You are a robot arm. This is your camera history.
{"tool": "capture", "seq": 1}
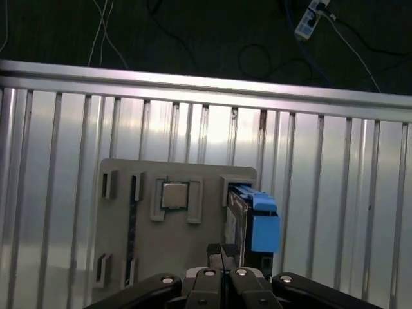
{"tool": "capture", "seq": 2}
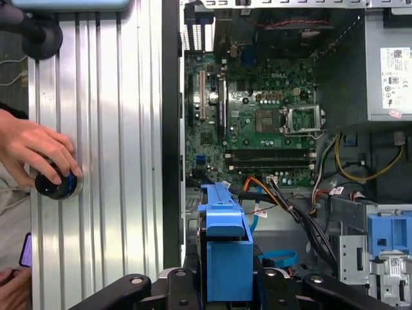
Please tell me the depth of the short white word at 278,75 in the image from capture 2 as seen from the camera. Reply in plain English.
18.3 inches.
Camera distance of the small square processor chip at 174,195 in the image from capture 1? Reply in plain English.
Around 12.9 inches.
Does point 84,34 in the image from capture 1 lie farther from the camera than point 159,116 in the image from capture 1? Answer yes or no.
yes
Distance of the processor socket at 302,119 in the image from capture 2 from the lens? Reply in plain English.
Close to 18.1 inches.
